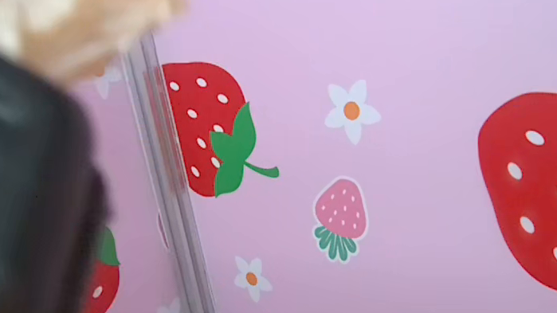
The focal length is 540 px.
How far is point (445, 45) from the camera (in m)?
0.488
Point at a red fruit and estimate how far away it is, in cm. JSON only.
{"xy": [213, 115], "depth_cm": 68.5}
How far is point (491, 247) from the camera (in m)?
0.514
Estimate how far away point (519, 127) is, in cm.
47.0
